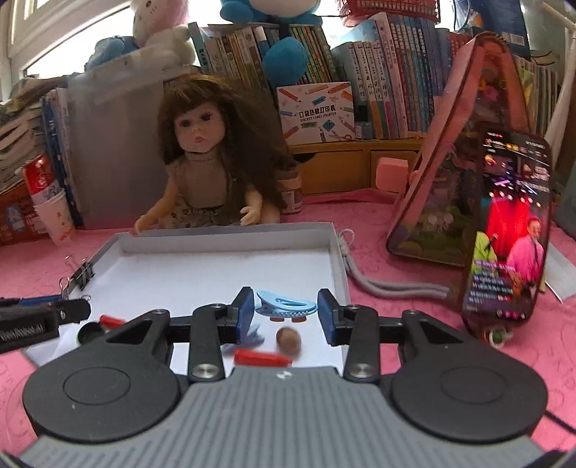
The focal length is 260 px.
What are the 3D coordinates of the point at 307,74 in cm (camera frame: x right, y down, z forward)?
(3.9, -26.1, 40.0)

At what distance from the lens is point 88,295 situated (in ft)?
0.843

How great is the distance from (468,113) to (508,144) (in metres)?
0.047

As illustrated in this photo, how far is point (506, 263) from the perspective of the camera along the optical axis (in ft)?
0.540

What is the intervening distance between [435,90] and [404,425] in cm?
52.6

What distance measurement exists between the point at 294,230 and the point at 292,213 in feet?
0.309

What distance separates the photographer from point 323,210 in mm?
411

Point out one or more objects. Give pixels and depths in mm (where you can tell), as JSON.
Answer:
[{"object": "light-blue plastic clip", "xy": [284, 306]}, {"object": "pink house-shaped box", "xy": [464, 173], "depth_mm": 219}, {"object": "brown nut-like ball", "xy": [288, 340], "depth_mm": 195}, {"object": "lit phone", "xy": [511, 230], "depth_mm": 163}]

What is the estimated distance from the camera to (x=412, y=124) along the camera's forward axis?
421 mm

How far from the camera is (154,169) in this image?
16.68 inches

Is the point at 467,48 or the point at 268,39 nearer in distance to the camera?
the point at 467,48

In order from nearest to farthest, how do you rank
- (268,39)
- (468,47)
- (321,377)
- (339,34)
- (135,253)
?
(321,377), (468,47), (135,253), (268,39), (339,34)

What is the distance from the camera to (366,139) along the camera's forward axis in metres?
0.411

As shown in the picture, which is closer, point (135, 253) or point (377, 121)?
point (135, 253)

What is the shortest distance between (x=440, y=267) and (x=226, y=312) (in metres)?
0.257

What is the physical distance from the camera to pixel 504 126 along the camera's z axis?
6.55 inches

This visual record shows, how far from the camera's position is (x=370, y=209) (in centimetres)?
39.8

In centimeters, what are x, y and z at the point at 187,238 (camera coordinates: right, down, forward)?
(-12.3, 1.2, 32.5)
